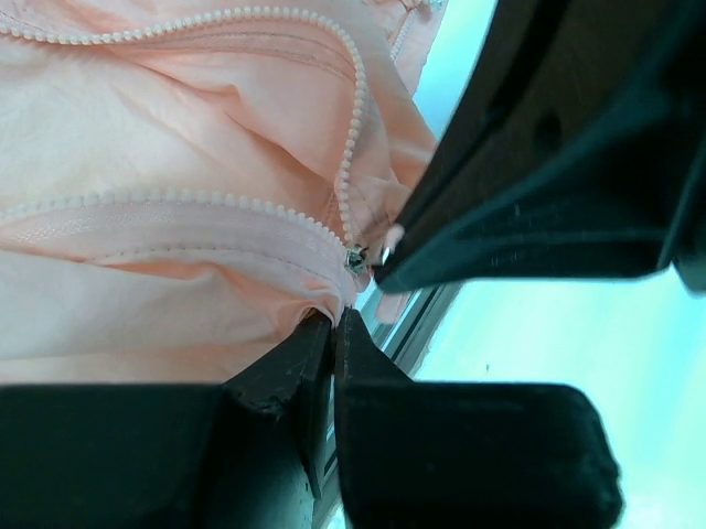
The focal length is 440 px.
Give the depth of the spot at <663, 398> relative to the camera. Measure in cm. The depth is 39.3 cm.
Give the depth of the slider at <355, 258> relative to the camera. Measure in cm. The depth is 14.5 cm.
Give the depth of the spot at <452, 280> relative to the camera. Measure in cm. The depth is 13.9 cm.
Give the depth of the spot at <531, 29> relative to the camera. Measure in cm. The depth is 8.2 cm.
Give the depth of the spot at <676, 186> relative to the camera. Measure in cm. The depth is 8.8 cm.
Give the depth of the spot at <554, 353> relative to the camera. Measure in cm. The depth is 30.1 cm.
